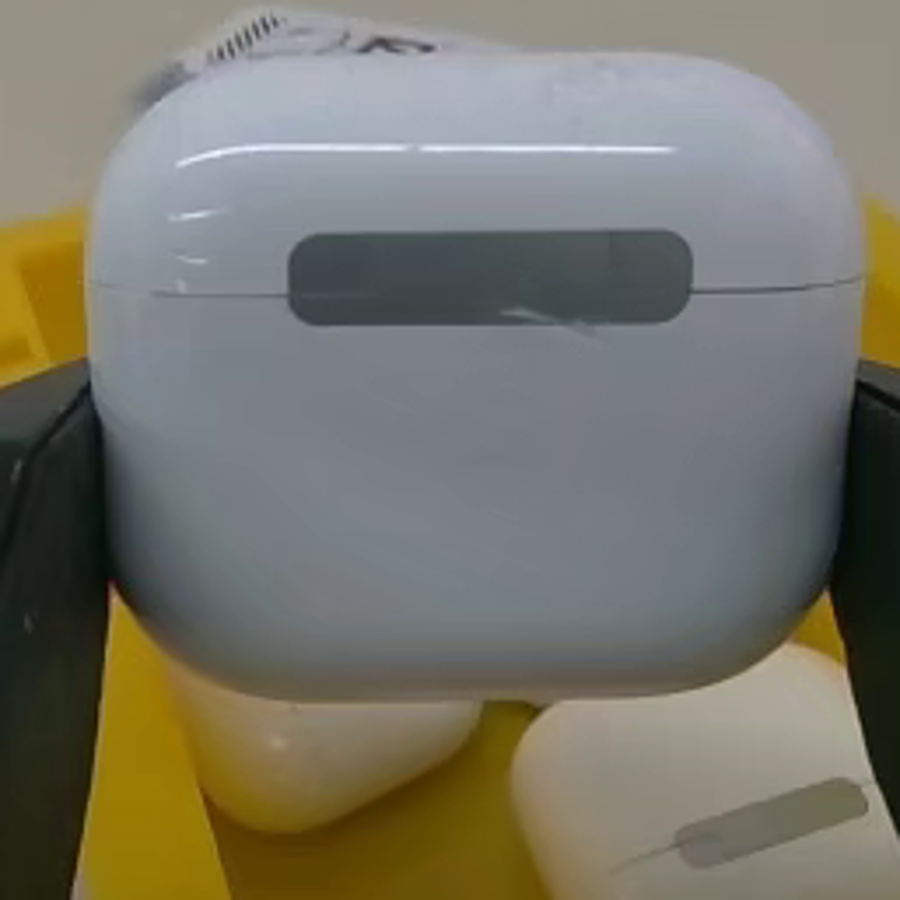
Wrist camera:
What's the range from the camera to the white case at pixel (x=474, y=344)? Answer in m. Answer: 0.084 meters.
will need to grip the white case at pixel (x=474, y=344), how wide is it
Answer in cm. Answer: 4.8 centimeters.
